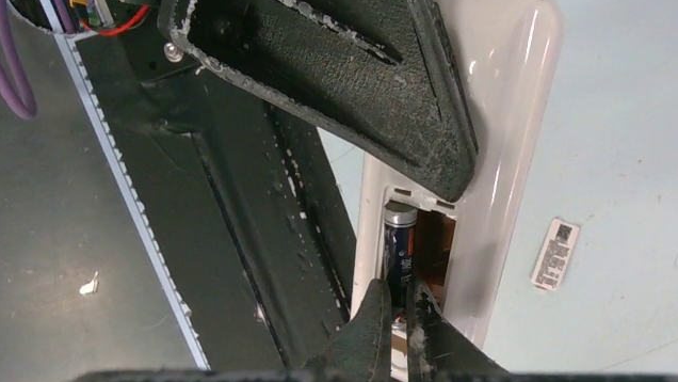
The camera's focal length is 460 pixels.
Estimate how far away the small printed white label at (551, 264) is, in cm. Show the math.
Actual size ≈ 5.7 cm
Edges: (543, 289), (566, 223)
Apparent size = √((566 − 543)² + (289 − 223)²) = 70 px
Distance = focal length × actual size / apparent size = 460 × 5.7 / 70 = 37.5 cm
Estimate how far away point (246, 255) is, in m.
0.37
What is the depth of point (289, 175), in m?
0.36
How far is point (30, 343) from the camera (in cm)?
37.0
